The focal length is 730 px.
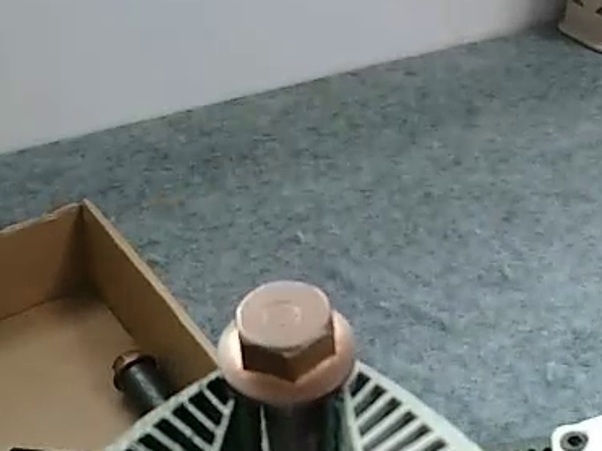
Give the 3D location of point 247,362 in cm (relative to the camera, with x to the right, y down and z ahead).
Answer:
(-0.8, 2.0, 10.6)

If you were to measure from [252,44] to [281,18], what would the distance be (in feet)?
0.090

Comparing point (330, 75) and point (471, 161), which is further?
point (330, 75)

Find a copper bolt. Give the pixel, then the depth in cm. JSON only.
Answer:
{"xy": [294, 335], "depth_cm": 10.2}

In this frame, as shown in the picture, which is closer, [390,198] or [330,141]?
[390,198]

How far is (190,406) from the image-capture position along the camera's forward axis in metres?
0.110

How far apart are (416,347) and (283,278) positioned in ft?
0.265

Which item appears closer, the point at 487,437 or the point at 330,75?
the point at 487,437

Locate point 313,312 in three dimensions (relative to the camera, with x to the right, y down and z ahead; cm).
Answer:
(0.2, 1.3, 10.6)

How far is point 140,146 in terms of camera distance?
47.8 cm

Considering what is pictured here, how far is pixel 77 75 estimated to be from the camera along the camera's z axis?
0.480 m

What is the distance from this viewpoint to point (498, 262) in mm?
400

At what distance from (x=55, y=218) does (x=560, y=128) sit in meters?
0.337

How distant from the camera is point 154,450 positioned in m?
0.100

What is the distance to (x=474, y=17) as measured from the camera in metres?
0.617

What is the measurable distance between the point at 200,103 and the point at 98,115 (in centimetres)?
7.4

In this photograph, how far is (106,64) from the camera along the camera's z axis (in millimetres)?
486

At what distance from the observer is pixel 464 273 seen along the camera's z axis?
392mm
